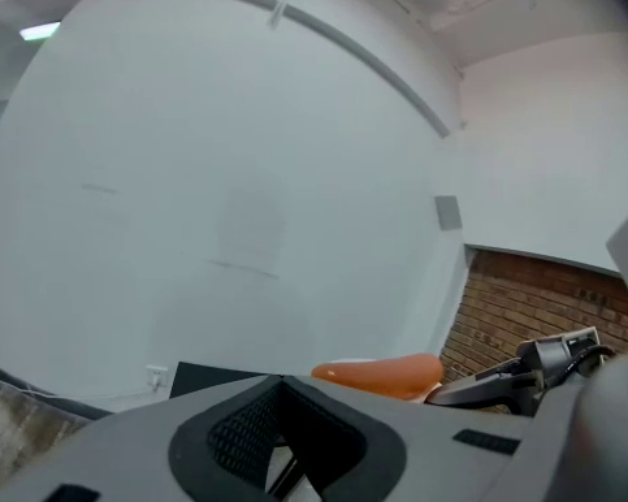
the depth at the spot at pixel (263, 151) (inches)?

26.4

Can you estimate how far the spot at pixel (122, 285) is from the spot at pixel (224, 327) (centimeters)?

39.7

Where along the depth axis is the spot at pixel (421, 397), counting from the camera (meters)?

0.175

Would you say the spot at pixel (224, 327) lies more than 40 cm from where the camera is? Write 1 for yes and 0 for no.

1

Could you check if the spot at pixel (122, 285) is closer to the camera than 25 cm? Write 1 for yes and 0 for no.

0

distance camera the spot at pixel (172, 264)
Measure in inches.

21.5

